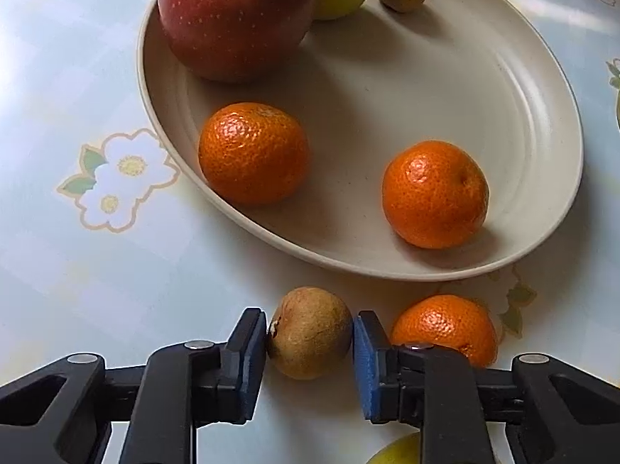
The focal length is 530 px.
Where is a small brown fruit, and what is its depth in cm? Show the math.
Position in the image: (310, 329)
Edges: (291, 376), (328, 292)
Size in pixels = √((328 − 291)² + (376 − 292)²) = 92 px
Physical size ≈ 2.7 cm
Depth = focal length × physical size / size in pixels = 530 × 2.7 / 92 = 15.6 cm
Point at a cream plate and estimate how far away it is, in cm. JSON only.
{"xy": [459, 69], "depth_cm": 25.2}
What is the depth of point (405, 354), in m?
0.109
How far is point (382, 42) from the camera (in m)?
0.249
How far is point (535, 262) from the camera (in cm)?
21.1
